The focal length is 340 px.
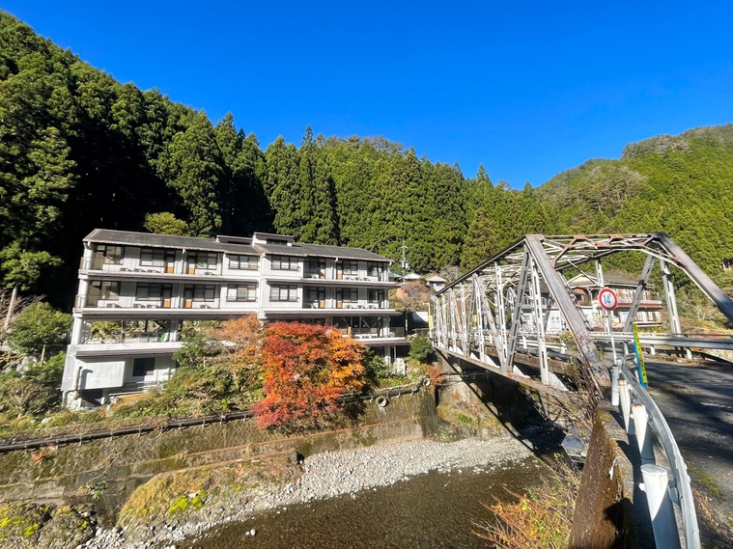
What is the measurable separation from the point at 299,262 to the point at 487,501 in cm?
1705

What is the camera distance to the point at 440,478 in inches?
546

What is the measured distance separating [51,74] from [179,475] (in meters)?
29.9

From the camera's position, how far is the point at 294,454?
48.5 ft

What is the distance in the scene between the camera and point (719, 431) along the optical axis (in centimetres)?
504

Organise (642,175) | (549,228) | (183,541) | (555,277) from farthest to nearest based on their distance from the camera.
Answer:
1. (642,175)
2. (549,228)
3. (183,541)
4. (555,277)

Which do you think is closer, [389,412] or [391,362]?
[389,412]

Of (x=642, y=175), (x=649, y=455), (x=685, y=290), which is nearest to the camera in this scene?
(x=649, y=455)

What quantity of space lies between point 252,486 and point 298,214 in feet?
88.5

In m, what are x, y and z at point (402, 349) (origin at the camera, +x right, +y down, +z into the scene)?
(2.65, 5.32, 23.65)

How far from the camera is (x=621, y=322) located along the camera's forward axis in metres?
28.1

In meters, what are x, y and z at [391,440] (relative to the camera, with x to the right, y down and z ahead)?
(1.35, 8.40, 16.93)

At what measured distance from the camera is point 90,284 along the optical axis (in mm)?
18748

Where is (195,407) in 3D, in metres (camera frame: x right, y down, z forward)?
(-7.56, 5.95, 15.47)

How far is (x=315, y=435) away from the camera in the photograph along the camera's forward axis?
52.4 ft

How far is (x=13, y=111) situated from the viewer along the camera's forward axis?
2081 cm

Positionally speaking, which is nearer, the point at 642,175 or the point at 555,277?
the point at 555,277

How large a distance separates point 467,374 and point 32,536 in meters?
18.9

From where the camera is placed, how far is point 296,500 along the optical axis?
40.8 feet

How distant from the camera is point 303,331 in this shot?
675 inches

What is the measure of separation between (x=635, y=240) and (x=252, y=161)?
37.1 m

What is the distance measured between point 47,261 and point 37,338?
5.99 metres

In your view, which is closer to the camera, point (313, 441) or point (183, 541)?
point (183, 541)
